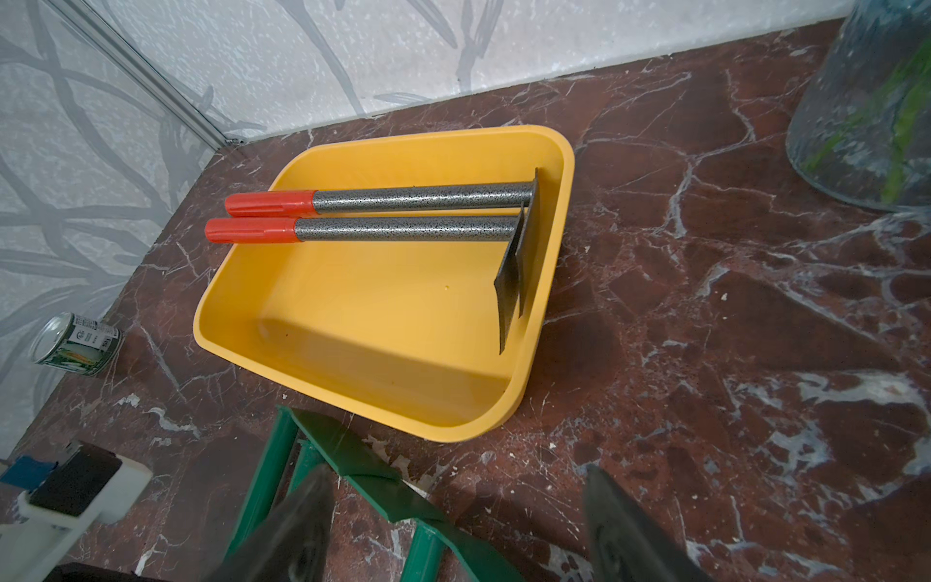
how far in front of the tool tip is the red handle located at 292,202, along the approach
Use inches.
11.1 in
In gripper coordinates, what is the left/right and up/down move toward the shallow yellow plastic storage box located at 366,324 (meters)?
0.095 m left; 0.092 m down
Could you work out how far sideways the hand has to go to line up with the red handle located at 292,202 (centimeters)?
17.3 cm left
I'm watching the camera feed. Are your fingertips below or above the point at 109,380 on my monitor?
below
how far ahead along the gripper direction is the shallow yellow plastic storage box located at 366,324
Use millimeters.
230 mm
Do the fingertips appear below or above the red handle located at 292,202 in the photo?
below
